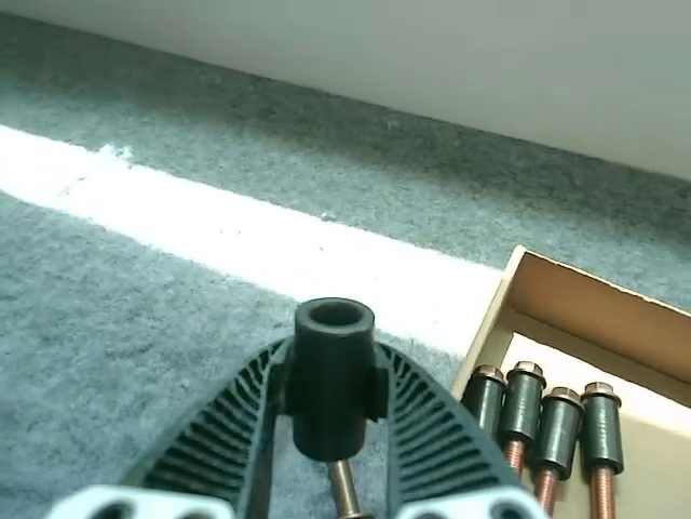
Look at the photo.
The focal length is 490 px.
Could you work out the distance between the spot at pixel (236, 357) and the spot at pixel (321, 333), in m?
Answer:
0.177m
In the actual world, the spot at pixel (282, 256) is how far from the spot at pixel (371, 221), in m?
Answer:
0.075m
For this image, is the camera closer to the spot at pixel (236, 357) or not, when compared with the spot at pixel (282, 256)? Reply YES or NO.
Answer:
YES
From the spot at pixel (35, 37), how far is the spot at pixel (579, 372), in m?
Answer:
0.601m
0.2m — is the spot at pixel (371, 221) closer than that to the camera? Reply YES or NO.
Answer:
NO
